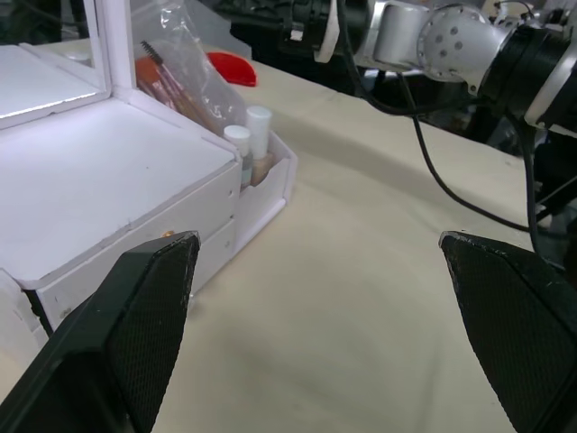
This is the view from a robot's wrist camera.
The surface at [18, 126]: how much farther than the surface at [136, 220]?

about 5.8 centimeters

How far off is the surface at [158, 353] from whoever took this picture?

about 7.2 centimeters

Would you say the surface at [288, 25] sits under 16 centimeters away from the camera? (Y/N)

N

Do you think the surface at [482, 358] or the surface at [284, 15] is closer to the camera?

the surface at [482, 358]

In the actual world, the surface at [288, 25] is how far from the surface at [482, 358]?

about 30.1 centimeters

